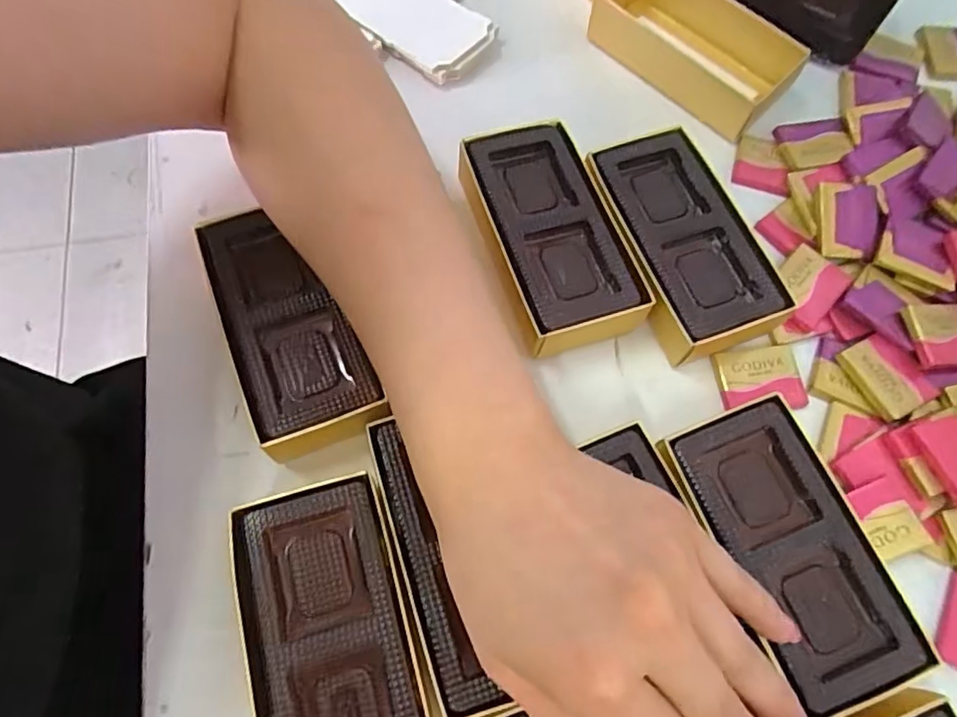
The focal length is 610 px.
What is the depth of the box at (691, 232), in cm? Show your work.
Edges: (651, 134), (734, 345)
Real size ≈ 11.2 cm
Size in pixels = √((734 − 651)² + (345 − 134)²) = 227 px
Depth = focal length × real size / size in pixels = 610 × 11.2 / 227 = 30.1 cm
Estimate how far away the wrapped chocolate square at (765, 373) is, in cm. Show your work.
Edges: (715, 377), (801, 377)
Real size ≈ 4.2 cm
Size in pixels = 801 − 715 = 86 px
Depth = focal length × real size / size in pixels = 610 × 4.2 / 86 = 29.8 cm
